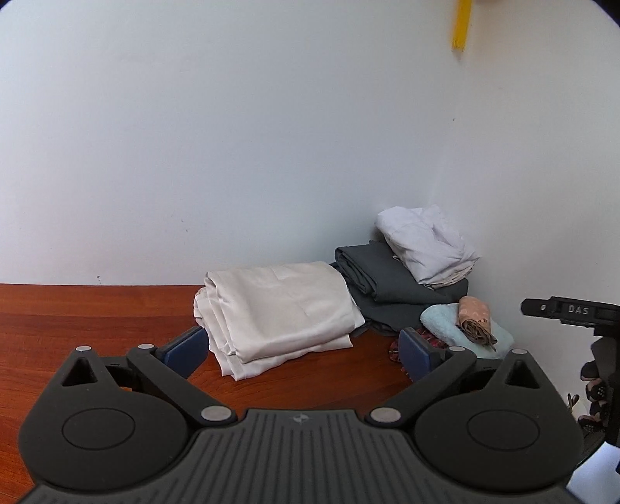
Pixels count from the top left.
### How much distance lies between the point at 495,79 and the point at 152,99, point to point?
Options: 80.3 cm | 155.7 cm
80.3 cm

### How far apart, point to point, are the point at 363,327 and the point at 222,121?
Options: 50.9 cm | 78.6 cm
50.9 cm

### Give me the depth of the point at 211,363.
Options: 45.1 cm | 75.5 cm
45.1 cm

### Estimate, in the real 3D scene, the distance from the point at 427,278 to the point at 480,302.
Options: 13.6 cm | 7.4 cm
13.6 cm

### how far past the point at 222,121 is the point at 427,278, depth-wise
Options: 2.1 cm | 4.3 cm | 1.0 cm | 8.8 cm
8.8 cm

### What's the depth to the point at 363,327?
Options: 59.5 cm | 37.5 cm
59.5 cm

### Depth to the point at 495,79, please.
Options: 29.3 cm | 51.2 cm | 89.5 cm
51.2 cm

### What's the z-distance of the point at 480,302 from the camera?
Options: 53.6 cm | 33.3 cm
53.6 cm

